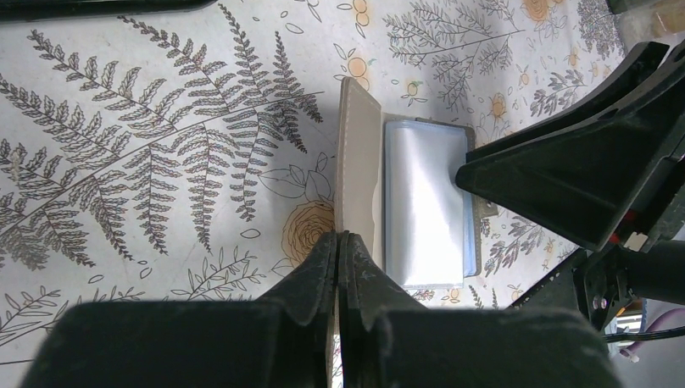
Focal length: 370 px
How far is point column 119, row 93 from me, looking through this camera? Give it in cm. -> I'd estimate 14.4 centimetres.
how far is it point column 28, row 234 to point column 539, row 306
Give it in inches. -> It comes to 13.4 inches.
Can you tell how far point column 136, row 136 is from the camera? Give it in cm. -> 14.7 centimetres from the camera.
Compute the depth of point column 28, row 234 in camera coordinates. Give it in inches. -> Maybe 5.0 inches.
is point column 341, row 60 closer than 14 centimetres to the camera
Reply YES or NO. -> NO.
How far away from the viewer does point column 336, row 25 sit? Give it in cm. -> Approximately 20.0 centimetres.
